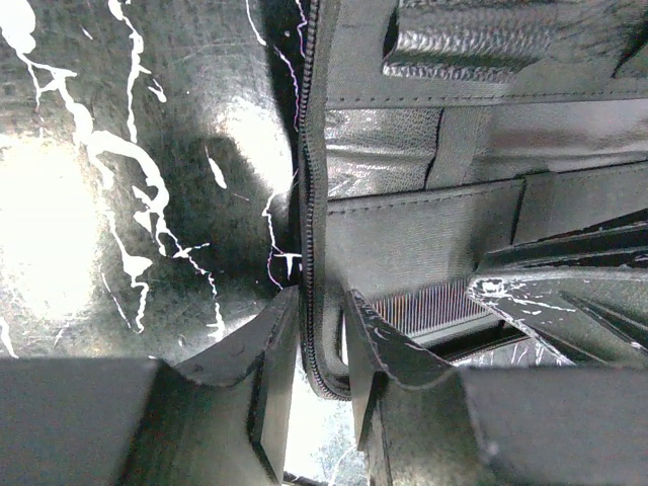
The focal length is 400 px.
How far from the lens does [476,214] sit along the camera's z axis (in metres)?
0.162

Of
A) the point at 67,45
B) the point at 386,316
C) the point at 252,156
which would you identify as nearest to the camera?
the point at 67,45

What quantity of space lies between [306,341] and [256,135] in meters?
0.075

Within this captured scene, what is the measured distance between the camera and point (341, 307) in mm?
148

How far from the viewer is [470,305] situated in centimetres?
17.8

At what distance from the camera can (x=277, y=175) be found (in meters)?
0.134

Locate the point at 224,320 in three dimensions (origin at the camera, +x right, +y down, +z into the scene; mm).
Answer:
(-37, 27, 145)

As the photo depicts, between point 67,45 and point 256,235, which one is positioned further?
point 256,235

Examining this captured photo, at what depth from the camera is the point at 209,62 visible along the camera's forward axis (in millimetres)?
115

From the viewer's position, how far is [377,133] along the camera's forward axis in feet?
0.440

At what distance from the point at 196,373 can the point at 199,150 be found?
7.5cm

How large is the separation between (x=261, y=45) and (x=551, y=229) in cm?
14.9

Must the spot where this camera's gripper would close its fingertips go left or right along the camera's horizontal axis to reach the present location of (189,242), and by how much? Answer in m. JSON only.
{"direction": "left", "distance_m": 0.043}

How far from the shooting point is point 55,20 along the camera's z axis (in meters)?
0.099

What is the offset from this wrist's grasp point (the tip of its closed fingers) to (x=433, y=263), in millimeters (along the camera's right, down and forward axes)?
(46, -12, 11)

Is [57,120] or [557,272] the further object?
[557,272]

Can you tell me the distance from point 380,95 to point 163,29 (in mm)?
66

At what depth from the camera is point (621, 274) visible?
0.396 feet

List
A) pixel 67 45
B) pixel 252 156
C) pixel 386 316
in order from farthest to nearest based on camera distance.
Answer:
pixel 386 316 > pixel 252 156 > pixel 67 45

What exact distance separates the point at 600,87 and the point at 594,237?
0.217 ft

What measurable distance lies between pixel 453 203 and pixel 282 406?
0.099 meters

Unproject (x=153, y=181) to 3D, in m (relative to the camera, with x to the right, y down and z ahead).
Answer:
(-0.053, -0.020, 0.120)

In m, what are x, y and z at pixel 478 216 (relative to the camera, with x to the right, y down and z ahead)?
(0.063, -0.013, 0.162)

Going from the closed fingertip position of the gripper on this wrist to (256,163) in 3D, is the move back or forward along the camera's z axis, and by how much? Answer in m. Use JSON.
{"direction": "back", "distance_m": 0.019}

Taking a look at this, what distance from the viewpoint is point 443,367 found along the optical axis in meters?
0.078

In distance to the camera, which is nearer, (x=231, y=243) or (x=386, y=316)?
(x=231, y=243)

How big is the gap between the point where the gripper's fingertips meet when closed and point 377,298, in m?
0.023
